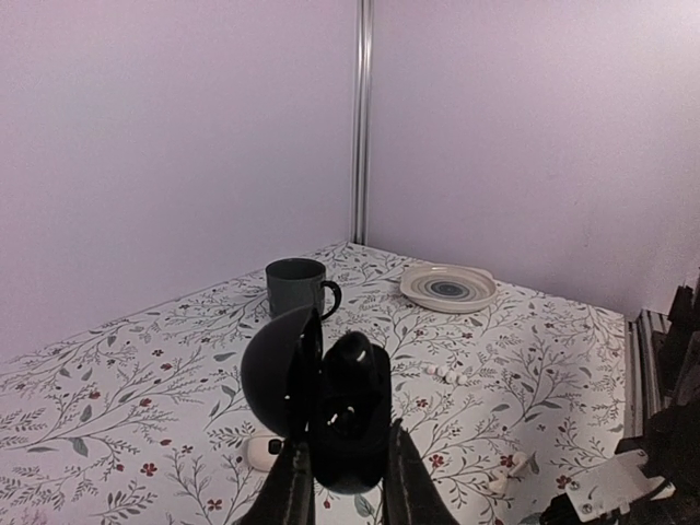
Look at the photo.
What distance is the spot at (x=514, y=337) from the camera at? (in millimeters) Around 536 mm.
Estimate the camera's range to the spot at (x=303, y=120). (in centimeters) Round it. It's about 78 cm away.
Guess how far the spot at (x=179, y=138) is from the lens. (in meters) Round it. That's 0.57 m.
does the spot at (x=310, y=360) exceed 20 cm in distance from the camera no
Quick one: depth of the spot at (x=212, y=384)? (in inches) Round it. Somewhere near 16 in.
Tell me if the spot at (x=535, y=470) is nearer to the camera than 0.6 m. yes
